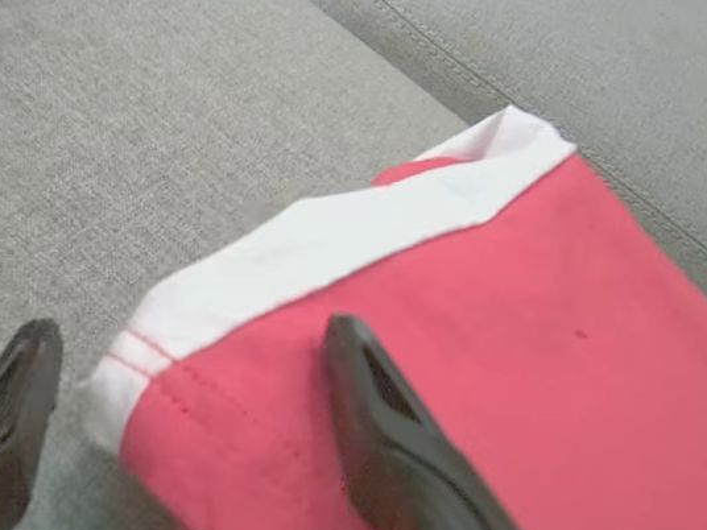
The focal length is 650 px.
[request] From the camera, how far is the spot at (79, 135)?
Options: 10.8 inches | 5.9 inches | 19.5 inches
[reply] 5.9 inches
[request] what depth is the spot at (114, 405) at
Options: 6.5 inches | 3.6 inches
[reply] 3.6 inches
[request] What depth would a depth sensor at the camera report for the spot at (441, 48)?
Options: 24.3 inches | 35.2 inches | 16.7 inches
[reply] 16.7 inches
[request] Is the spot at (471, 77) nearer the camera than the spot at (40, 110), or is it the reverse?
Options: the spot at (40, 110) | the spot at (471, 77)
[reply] the spot at (40, 110)
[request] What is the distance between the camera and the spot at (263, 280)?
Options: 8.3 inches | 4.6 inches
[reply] 4.6 inches
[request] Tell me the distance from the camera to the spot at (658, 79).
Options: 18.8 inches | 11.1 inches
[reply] 18.8 inches
